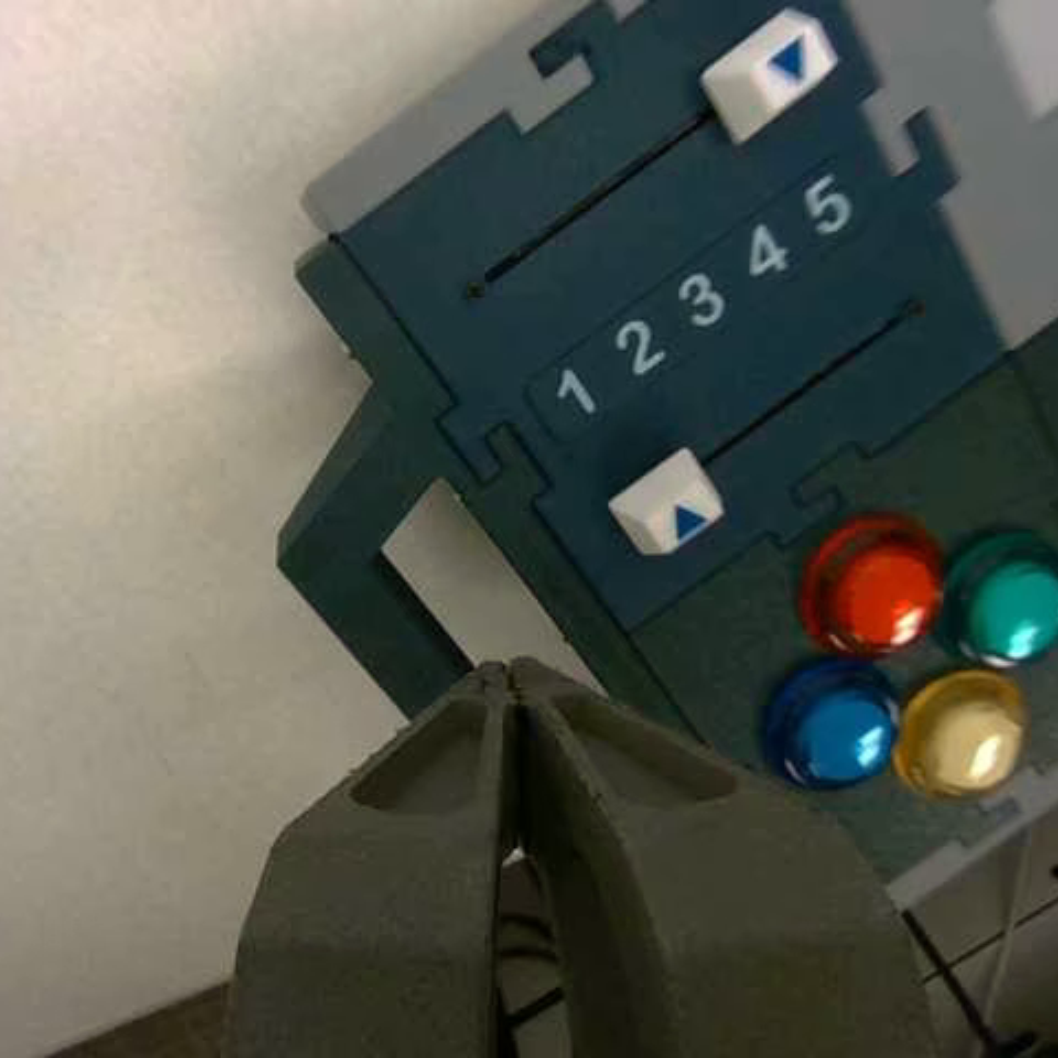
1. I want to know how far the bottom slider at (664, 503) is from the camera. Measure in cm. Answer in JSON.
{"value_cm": 18.2}
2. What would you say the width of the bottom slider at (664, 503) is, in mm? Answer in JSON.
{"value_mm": 20}
